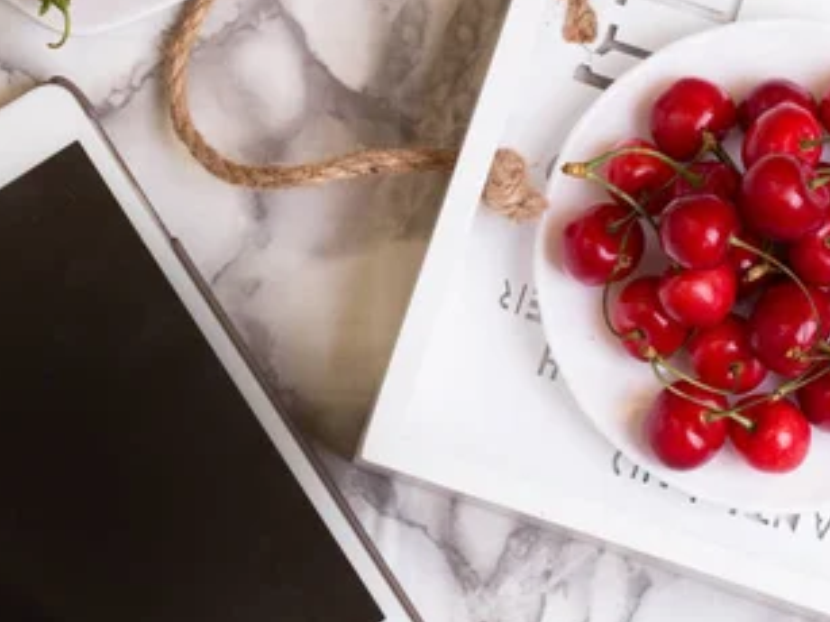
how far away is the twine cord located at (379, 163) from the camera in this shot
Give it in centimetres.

Approx. 65.9 cm.

